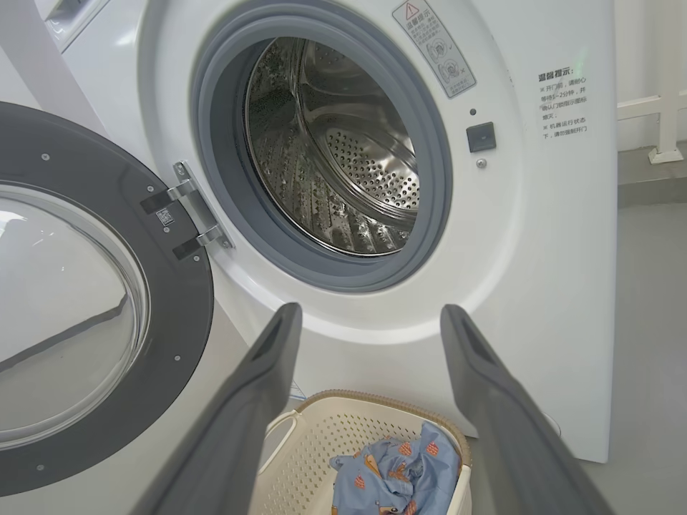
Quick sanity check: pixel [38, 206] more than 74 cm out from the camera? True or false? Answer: false
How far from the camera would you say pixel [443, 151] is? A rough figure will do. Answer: about 31 cm
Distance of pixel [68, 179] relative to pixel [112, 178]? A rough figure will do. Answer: about 4 cm
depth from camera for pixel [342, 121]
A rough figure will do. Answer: about 67 cm
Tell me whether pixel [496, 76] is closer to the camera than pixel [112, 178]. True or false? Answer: true
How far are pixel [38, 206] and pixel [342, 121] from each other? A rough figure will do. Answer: about 48 cm
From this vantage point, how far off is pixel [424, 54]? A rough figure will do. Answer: about 27 cm
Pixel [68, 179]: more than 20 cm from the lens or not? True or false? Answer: true
